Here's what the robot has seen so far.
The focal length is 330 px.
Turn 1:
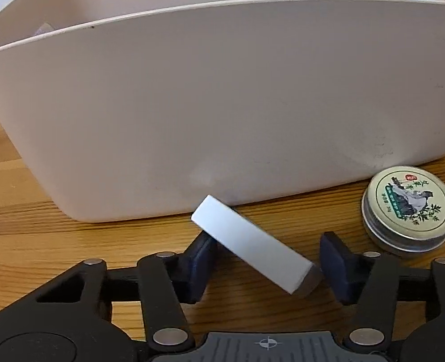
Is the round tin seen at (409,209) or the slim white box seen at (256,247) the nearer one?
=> The slim white box
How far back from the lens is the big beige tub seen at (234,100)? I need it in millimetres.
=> About 117 millimeters
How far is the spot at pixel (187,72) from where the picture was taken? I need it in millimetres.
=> About 105 millimeters
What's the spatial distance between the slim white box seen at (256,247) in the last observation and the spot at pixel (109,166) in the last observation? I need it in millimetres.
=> About 70 millimeters
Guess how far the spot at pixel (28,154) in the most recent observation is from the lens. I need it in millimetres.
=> About 129 millimeters
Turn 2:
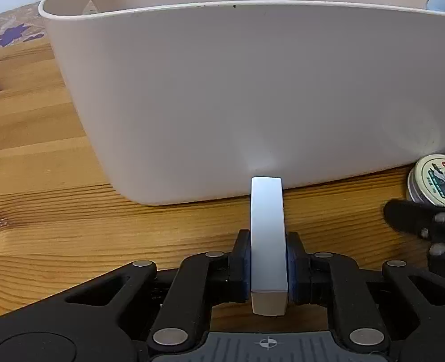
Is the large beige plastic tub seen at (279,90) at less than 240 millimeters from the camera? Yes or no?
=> Yes
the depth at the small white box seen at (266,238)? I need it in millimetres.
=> About 134 millimeters
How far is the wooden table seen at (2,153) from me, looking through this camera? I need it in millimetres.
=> About 229 millimeters
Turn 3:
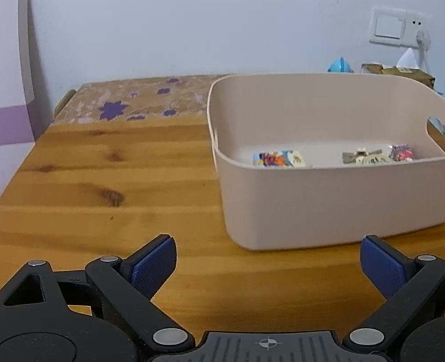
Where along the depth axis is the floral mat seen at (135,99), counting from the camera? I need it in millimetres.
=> About 643 millimeters
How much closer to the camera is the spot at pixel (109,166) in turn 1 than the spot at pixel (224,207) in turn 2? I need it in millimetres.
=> 54 millimeters
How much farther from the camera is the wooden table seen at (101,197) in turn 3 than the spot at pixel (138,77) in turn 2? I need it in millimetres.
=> 309 millimeters
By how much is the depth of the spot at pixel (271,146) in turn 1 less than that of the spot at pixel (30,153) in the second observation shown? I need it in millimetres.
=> 87 millimeters
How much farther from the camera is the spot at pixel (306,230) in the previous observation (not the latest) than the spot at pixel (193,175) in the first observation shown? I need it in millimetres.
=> 30 millimeters
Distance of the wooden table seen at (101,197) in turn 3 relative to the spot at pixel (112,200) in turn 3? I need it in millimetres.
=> About 17 millimeters
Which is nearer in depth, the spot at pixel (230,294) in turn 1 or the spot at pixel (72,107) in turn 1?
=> The spot at pixel (72,107) in turn 1
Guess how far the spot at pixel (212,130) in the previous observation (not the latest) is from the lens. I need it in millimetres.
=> About 134 millimeters
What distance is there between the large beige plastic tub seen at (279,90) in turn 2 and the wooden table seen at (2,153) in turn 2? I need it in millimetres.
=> About 229 millimeters
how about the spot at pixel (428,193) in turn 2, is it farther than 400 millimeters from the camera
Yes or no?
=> No
